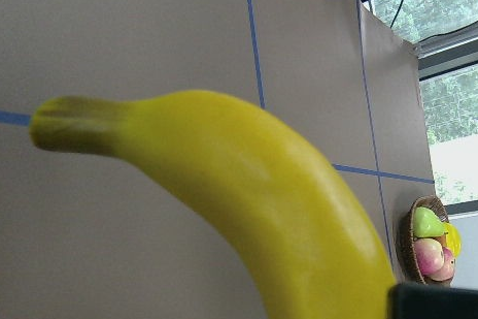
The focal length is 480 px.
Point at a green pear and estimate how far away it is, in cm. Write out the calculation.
Location: (427, 224)
Endpoints: (429, 209), (429, 236)
Span in pixels = 236 - 209 = 27 px
Actual span ~ 6.4 cm
Distance = focal length * actual span / span in pixels = 480 * 6.4 / 27 = 113.8 cm
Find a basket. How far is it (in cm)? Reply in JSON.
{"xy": [406, 228], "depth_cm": 108.9}
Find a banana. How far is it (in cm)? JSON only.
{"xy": [225, 156], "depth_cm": 14.3}
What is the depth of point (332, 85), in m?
0.911
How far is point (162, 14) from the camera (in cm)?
56.0
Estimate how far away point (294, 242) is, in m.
0.139
